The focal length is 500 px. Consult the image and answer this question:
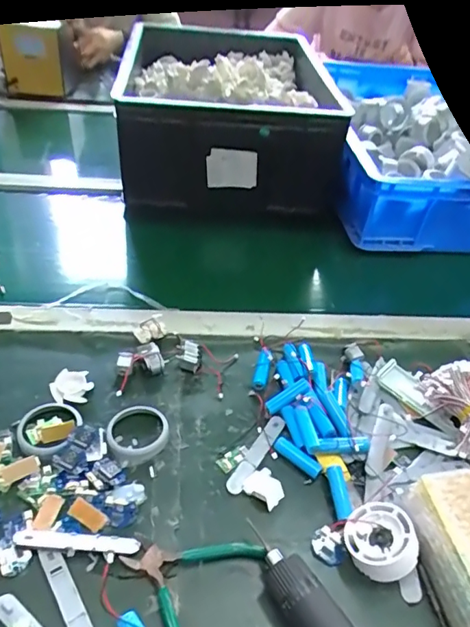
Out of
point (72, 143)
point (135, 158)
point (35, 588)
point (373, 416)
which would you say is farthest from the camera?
point (72, 143)

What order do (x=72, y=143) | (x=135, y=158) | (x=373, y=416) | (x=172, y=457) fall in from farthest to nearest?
(x=72, y=143)
(x=135, y=158)
(x=373, y=416)
(x=172, y=457)

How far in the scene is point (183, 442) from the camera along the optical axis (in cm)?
48.3

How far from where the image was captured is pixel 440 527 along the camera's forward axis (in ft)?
1.283

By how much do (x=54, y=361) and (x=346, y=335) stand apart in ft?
1.117

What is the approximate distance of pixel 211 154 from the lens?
750 mm

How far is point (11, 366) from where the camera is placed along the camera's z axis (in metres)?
0.538

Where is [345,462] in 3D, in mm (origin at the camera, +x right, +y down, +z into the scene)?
(106, 143, 479)

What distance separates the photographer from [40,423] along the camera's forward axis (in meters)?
0.477

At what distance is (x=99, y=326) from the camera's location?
59.0 cm

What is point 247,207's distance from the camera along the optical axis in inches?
31.60

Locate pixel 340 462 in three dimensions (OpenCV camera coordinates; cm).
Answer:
(10.0, 14.1, 47.4)

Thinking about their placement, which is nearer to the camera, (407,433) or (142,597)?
(142,597)

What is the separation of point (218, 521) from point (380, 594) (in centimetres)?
14.1

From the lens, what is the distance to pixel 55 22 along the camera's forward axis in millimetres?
1198

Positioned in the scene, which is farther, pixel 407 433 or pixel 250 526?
pixel 407 433

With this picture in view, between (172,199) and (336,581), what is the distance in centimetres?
57.6

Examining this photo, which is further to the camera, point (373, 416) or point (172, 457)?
point (373, 416)

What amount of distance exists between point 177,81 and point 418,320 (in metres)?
0.499

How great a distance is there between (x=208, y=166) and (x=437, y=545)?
1.919 ft

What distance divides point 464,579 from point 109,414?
334 mm

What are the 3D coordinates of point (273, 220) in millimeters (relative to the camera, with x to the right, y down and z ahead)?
(62, -151, 811)

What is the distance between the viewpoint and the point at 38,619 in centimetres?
35.7
